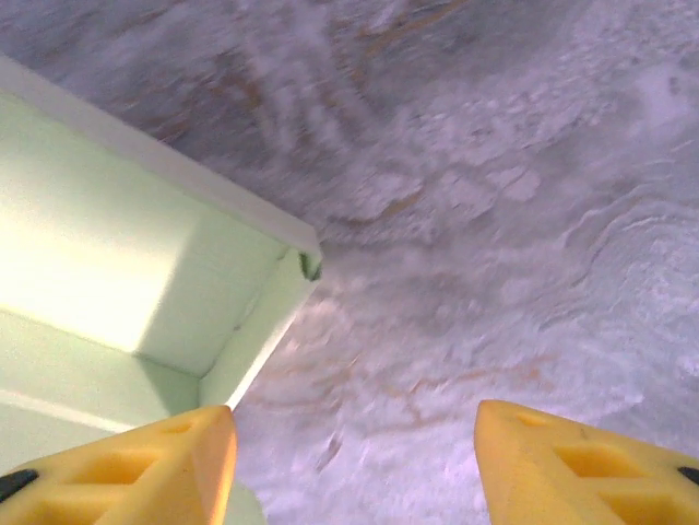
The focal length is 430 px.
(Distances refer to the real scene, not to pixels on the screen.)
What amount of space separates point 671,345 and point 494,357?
0.185ft

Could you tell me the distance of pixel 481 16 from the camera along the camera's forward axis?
0.14 m

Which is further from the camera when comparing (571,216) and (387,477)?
(387,477)

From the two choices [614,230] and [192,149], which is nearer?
[614,230]

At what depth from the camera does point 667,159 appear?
129 mm

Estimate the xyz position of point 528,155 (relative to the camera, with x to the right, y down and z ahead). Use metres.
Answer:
(0.060, -0.036, 0.144)

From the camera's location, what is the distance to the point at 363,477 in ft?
0.65

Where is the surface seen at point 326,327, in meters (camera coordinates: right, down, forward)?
(-0.011, 0.029, 0.190)

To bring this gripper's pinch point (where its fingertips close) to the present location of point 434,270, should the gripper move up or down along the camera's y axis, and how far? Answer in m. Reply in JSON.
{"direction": "up", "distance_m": 0.032}

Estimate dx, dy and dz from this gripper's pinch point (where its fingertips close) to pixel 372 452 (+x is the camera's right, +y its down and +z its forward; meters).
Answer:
(0.009, 0.051, 0.101)

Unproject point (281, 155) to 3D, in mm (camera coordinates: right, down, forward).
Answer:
(-30, -45, 181)

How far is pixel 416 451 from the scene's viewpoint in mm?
185

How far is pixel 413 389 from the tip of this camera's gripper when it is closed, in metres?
0.09

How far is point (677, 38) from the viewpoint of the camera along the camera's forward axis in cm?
12.2

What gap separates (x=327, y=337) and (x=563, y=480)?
13.7 centimetres

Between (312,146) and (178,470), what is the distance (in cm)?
13.5

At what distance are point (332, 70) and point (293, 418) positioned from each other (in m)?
0.16

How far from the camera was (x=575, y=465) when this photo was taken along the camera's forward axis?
0.235ft

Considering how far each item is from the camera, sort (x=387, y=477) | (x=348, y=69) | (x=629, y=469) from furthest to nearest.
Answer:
(x=387, y=477) → (x=348, y=69) → (x=629, y=469)

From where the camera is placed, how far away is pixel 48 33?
8.66 inches

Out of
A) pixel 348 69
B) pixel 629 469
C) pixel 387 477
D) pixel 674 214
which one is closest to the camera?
pixel 629 469

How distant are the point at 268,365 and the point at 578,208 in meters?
0.15

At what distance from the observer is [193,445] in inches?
2.88

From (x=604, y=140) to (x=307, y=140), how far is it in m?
0.11

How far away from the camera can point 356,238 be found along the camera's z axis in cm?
17.5

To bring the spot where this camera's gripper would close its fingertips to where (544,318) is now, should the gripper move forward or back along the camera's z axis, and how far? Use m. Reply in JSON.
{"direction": "forward", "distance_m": 0.059}

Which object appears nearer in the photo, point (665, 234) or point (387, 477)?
point (665, 234)
